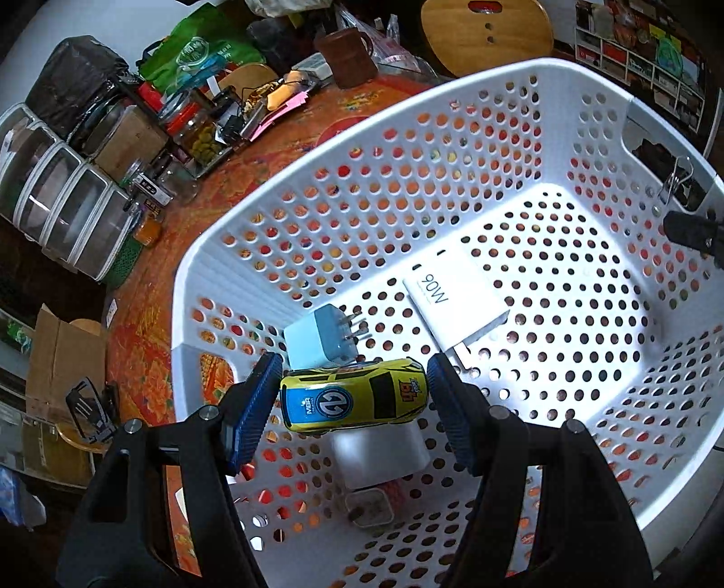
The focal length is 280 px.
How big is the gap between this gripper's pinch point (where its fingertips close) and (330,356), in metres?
0.06

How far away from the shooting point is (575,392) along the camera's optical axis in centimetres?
13.0

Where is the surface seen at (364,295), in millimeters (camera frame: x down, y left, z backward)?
(9, -8, -229)

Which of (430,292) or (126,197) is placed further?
(126,197)

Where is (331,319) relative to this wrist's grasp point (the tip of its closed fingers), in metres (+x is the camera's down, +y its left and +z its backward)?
(-0.010, 0.016, -0.066)

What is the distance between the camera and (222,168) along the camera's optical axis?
0.50 meters

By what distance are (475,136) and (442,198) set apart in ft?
0.17

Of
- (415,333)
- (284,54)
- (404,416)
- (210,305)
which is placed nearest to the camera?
(404,416)

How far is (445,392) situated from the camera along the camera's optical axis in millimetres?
85

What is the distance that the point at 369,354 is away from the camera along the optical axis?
0.661 ft

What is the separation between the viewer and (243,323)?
17.6 cm

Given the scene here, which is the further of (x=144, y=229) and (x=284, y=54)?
(x=284, y=54)

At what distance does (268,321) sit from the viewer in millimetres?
202

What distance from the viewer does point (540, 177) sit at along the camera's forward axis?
19.2 cm

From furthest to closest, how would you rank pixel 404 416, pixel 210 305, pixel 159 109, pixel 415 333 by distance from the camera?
pixel 159 109 → pixel 415 333 → pixel 210 305 → pixel 404 416

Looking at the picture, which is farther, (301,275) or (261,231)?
(301,275)

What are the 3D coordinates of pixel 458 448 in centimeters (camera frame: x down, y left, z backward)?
(4.8, -3.1, -6.8)

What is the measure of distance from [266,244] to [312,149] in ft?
0.89

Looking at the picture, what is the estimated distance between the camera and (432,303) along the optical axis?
170mm

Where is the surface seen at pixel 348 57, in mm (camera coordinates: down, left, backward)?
(-420, 10, -391)

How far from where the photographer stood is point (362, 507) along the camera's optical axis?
0.423ft

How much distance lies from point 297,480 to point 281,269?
0.464 feet

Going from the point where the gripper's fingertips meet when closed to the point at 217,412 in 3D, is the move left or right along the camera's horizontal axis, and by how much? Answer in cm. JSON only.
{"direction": "left", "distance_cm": 4.0}

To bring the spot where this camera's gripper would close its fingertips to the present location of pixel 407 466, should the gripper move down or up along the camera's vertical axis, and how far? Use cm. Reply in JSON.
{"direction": "down", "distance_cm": 7.2}

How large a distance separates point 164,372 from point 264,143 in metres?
0.43

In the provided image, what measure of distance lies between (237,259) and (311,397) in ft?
0.37

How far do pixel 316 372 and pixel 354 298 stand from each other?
0.12 meters
